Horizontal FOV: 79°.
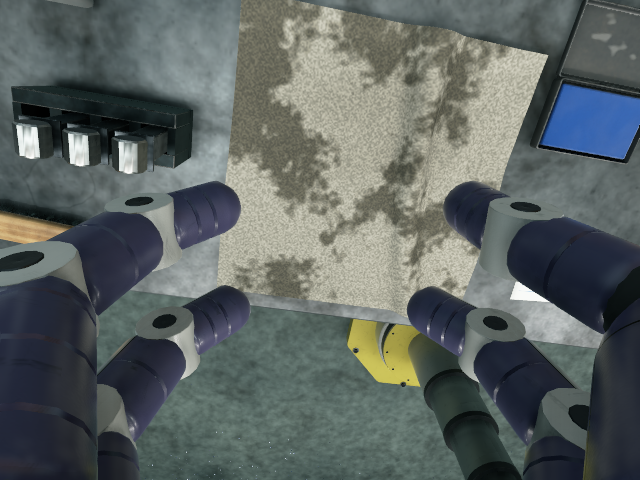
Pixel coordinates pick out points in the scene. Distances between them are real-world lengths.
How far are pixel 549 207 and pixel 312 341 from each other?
59.29 inches

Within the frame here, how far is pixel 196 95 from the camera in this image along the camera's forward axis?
398 millimetres

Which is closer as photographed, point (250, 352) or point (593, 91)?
point (593, 91)

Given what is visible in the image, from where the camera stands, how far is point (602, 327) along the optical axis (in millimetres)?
114

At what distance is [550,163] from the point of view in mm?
440

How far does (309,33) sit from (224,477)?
206.0 cm

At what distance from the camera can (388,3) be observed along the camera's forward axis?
37.4 cm

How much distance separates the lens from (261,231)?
0.45 meters

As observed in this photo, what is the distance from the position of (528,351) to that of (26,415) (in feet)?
0.55

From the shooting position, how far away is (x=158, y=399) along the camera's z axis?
15.5 cm

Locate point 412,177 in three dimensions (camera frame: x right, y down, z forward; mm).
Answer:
(100, -68, 419)

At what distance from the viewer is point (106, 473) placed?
0.11 m

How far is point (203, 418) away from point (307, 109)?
1691 millimetres

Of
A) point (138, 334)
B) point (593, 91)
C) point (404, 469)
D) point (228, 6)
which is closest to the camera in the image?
point (138, 334)

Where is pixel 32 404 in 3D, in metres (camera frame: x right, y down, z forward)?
(-0.048, 0.027, 0.064)

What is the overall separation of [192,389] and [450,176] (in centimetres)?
157.4

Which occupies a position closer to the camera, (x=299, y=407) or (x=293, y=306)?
(x=293, y=306)

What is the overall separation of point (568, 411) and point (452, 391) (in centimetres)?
112.0

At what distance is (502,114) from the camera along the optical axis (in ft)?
1.35

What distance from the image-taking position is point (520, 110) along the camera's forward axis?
0.41 metres

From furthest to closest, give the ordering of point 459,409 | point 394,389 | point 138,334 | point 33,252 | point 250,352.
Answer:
point 394,389 → point 250,352 → point 459,409 → point 138,334 → point 33,252

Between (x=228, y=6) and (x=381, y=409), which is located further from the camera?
(x=381, y=409)

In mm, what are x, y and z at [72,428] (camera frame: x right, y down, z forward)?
(-42, 32, 66)
